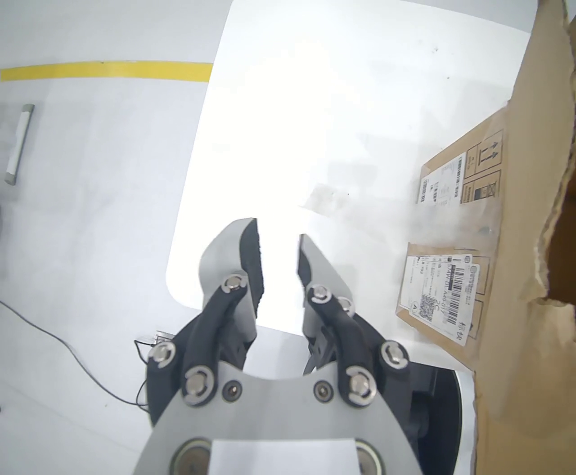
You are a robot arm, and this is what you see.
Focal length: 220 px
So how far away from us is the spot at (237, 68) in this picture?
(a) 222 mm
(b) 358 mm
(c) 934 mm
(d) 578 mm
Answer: b
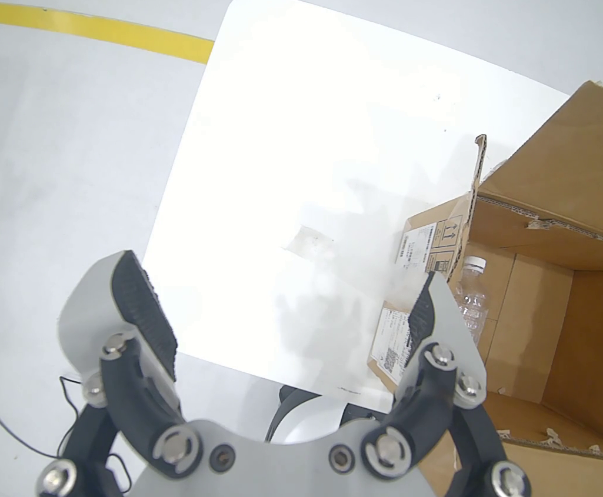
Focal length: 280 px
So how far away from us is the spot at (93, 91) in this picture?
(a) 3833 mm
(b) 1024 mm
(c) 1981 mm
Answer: b
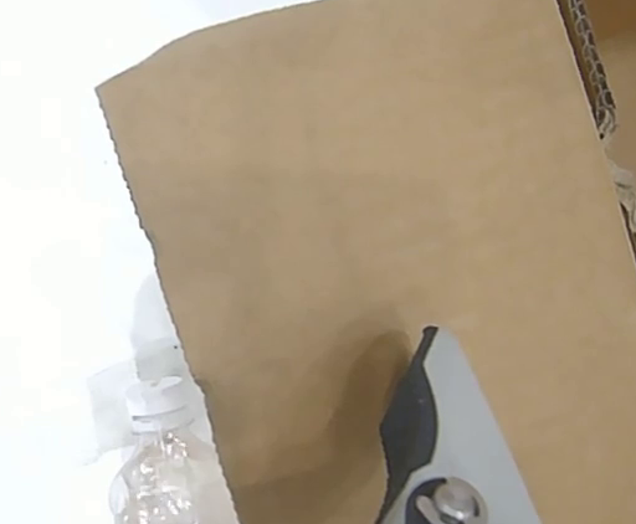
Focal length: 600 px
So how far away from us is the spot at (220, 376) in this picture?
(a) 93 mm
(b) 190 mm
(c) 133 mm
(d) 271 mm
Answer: c
